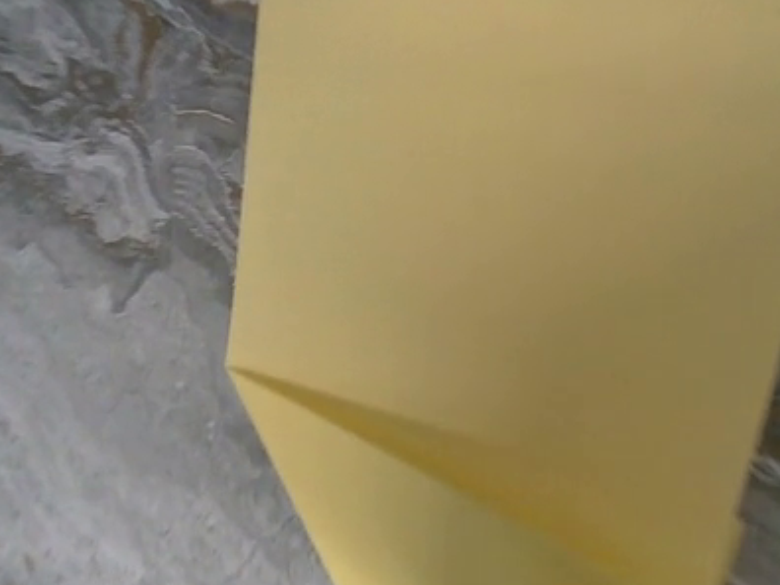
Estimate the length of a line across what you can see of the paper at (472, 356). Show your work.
Real size: about 9.4 cm
Opposite edges: (230, 335), (770, 384)
Size in the image = sqrt((770 - 230)^2 + (384 - 335)^2) = 542 px
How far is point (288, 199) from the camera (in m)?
0.143
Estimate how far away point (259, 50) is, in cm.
14.6
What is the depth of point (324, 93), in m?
0.140
